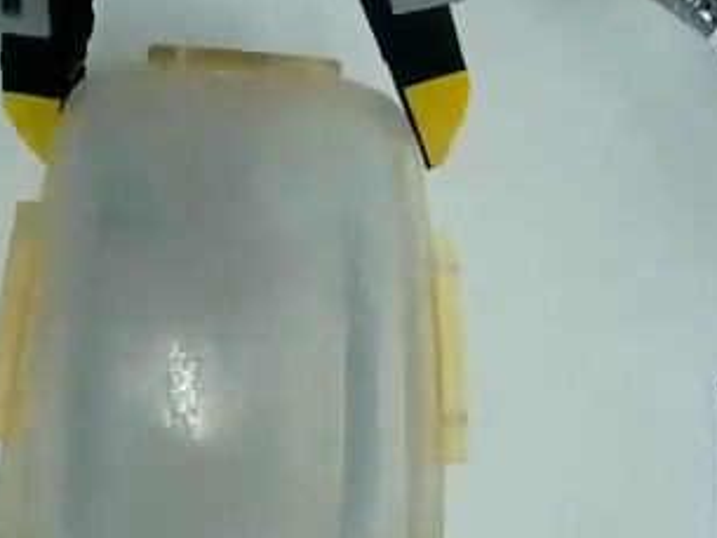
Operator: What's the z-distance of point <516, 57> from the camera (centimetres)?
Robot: 31.8 cm
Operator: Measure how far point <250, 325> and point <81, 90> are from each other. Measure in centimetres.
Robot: 8.4 cm
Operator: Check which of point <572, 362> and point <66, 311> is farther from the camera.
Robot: Point <572, 362>
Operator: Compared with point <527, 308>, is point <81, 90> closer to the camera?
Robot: Yes
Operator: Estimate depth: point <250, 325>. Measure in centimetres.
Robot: 10.7 cm
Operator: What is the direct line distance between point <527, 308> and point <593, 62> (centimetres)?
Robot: 25.9 cm
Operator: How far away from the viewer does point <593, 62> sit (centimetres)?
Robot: 36.0 cm
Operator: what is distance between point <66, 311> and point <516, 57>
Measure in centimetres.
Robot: 32.8 cm
